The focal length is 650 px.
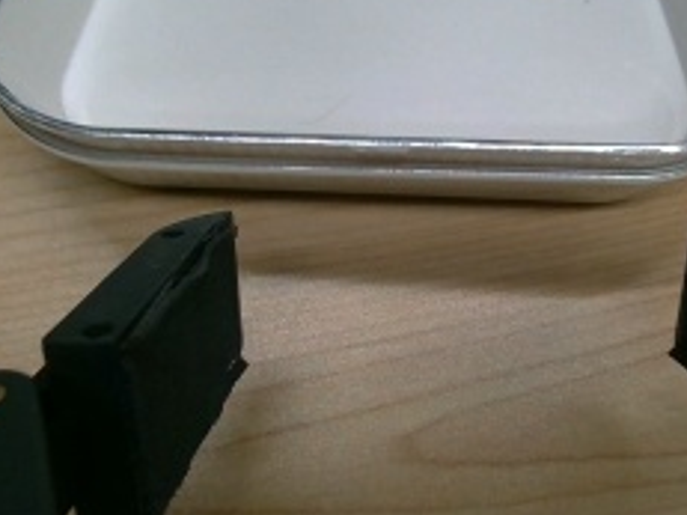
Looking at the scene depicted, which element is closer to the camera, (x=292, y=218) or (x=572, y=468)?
(x=572, y=468)

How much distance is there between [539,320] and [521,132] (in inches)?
1.64

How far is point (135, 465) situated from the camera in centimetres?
7.1

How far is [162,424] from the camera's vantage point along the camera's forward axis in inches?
2.92

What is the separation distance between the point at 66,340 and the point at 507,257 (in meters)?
0.085

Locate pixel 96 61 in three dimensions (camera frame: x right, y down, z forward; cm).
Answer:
(-5.5, -4.4, 14.8)

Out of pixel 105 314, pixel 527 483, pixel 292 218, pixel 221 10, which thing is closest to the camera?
pixel 105 314

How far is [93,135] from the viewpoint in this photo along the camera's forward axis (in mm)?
110

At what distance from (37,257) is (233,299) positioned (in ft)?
0.180

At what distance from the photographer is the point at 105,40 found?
0.495 feet

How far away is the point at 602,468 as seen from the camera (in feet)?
0.351

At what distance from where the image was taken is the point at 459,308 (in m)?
0.121

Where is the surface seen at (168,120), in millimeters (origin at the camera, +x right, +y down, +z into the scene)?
(-37, -29, 139)

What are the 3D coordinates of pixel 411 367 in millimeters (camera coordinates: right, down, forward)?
(12, 20, 116)

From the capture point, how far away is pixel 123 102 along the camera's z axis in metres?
0.142

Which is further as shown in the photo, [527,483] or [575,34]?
[575,34]

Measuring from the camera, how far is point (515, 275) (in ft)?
0.408

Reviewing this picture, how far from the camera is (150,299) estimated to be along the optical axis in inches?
2.92

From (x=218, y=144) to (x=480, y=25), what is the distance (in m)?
0.078

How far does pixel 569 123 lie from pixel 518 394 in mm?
61

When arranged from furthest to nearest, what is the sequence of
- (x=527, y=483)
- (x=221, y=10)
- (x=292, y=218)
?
(x=221, y=10) > (x=292, y=218) > (x=527, y=483)

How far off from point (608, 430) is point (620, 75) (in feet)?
0.266

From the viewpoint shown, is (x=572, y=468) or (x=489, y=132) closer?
(x=572, y=468)
